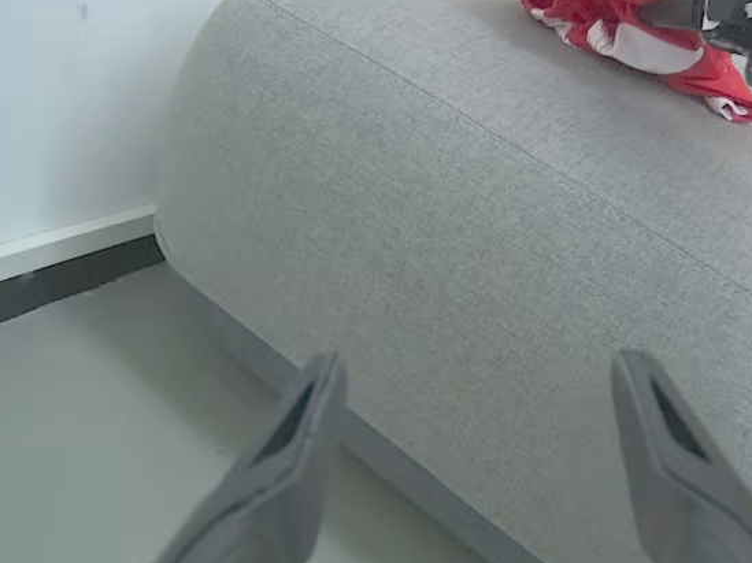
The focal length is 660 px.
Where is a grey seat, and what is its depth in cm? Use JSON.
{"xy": [462, 207], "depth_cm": 39.6}
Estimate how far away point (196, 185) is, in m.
0.484
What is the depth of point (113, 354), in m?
0.573
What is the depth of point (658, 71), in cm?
45.6
